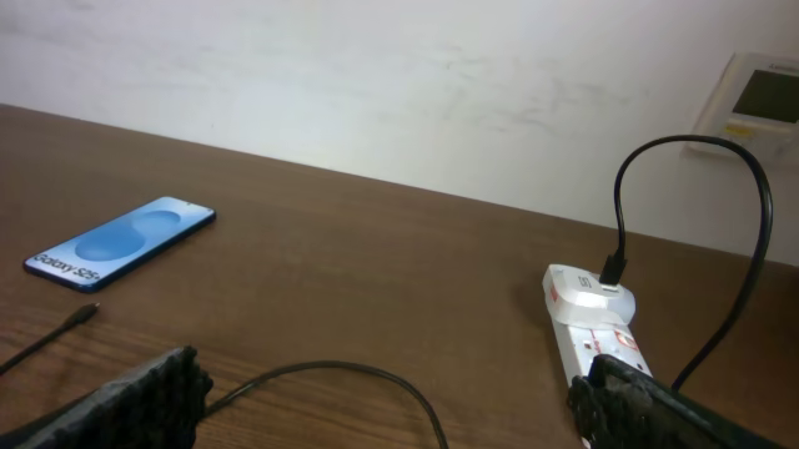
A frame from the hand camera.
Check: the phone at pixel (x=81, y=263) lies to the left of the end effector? Yes
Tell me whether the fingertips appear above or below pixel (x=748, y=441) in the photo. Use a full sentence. The fingertips appear above pixel (x=748, y=441) in the photo.
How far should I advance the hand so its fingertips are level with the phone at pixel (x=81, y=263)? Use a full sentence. Measured along the approach axis, the fingertips are short of the phone at pixel (x=81, y=263) by 23.0 cm.
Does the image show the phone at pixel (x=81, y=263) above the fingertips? Yes.
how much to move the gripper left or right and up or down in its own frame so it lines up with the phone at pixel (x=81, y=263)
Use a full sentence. The sideways and vertical offset from the gripper's axis to the phone at pixel (x=81, y=263) is 27.6 cm to the left and 10.6 cm down.
